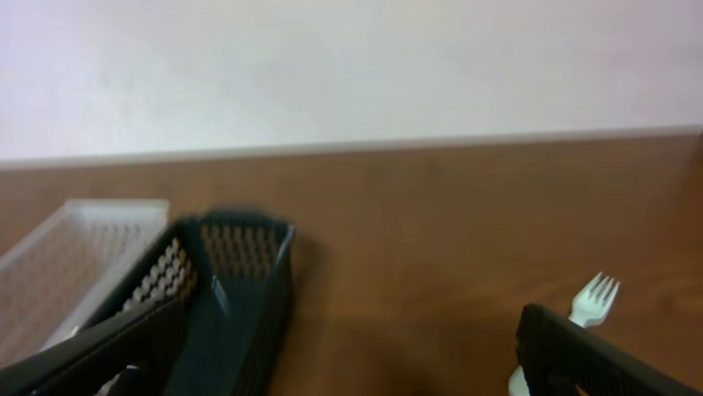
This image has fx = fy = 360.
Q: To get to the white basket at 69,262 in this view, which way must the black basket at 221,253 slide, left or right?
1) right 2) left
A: 2
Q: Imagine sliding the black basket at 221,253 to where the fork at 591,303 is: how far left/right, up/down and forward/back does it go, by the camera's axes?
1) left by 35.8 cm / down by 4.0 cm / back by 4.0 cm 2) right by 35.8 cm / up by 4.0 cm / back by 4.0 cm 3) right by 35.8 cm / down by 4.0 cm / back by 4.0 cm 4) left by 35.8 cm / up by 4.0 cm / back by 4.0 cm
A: 3
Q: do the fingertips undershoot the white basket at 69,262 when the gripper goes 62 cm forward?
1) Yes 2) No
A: 2
